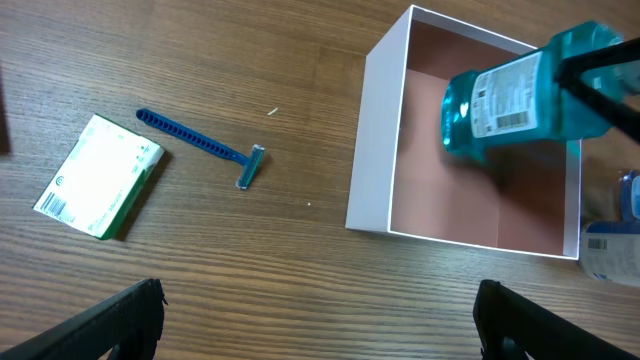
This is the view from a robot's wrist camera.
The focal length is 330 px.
> Tell me how much farther the gripper must advance to line up with the box at (90,194). Tell me briefly.
Roughly 14.9 cm ahead of the tips.
> Say whether the arm needs to shift left or right to align with the teal bottle. Tell me briefly.
Going by the photo, right.
> Should the TCP slide left or right to align with the box at (90,194)? Tell me briefly.
Left, as far as I can tell.
> Tell me how far into the scene the teal bottle sits, measured from the camera. Tell me briefly.
About 24.5 cm from the camera.
> Before grasping, in my camera's picture, do I need to go up or down to point straight at the teal bottle? Answer in a sentence.
Move up in the image.
